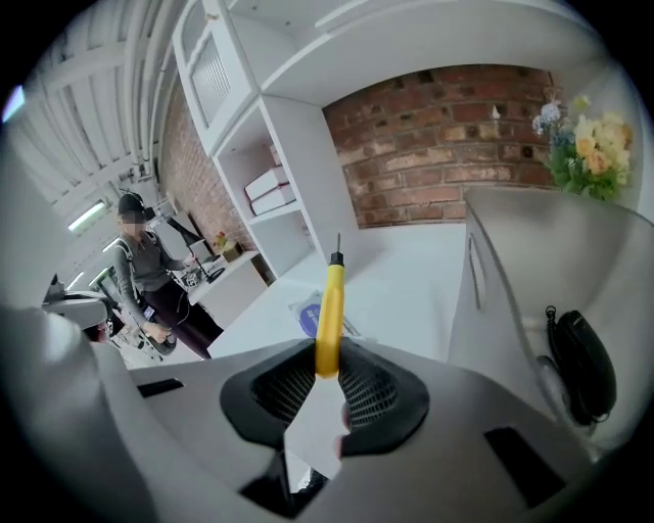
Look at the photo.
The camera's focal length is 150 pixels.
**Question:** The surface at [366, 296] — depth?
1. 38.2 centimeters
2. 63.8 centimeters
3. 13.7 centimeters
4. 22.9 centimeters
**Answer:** 1

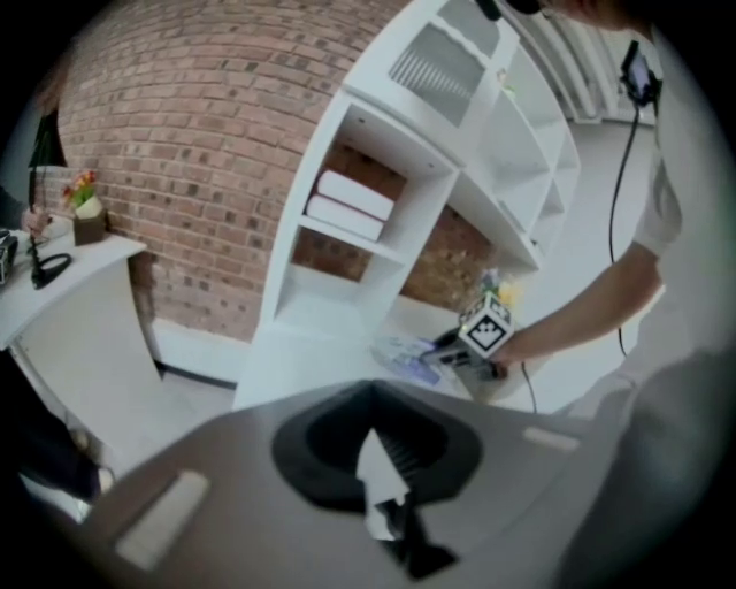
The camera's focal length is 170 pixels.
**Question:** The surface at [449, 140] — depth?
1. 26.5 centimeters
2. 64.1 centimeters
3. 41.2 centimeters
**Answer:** 1

